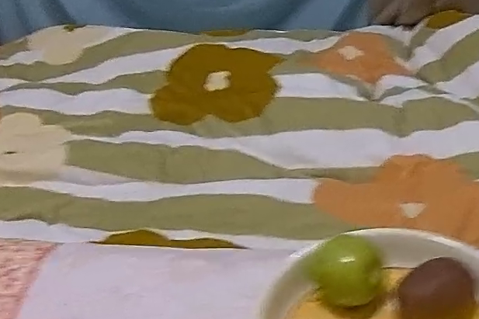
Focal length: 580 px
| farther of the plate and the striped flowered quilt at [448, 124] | the striped flowered quilt |
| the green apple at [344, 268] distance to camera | 0.413 meters |
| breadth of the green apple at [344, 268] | 0.050 meters |
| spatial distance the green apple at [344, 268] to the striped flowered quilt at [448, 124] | 0.608 meters |
